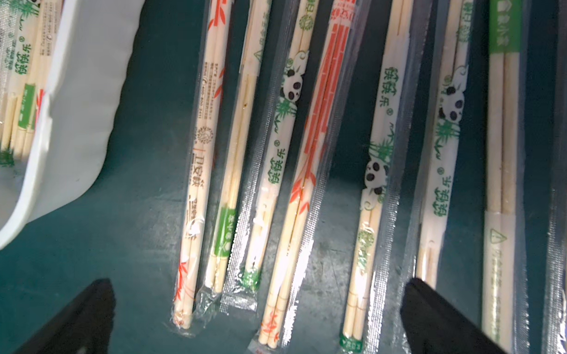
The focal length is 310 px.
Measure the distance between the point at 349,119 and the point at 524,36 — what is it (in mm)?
90

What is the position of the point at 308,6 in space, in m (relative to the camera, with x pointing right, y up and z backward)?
(0.013, 0.087, -0.163)

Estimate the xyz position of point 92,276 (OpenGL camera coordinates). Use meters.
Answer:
(-0.129, -0.061, -0.207)

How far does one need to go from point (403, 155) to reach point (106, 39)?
16.7cm

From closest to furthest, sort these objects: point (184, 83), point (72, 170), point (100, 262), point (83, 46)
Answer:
point (83, 46)
point (72, 170)
point (184, 83)
point (100, 262)

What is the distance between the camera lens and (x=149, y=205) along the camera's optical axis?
0.195 meters

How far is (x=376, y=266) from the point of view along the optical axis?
0.184m

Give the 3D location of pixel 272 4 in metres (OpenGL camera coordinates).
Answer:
(-0.006, 0.093, -0.169)

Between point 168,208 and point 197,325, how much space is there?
0.068 meters

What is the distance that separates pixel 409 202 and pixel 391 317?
0.195 feet

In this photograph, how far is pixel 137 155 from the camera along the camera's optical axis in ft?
0.627

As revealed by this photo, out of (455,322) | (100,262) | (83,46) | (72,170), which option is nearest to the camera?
(455,322)

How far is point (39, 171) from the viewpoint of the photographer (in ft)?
0.425

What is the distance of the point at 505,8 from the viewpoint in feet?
0.505

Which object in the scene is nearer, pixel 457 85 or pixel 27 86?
pixel 457 85

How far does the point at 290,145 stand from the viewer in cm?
18.0

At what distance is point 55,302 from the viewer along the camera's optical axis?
214 millimetres

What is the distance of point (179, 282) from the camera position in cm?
19.6

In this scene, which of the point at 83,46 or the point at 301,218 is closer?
the point at 83,46

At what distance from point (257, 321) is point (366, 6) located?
0.178 metres

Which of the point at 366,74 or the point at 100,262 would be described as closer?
the point at 366,74

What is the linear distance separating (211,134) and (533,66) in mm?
168

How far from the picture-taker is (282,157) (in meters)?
0.179
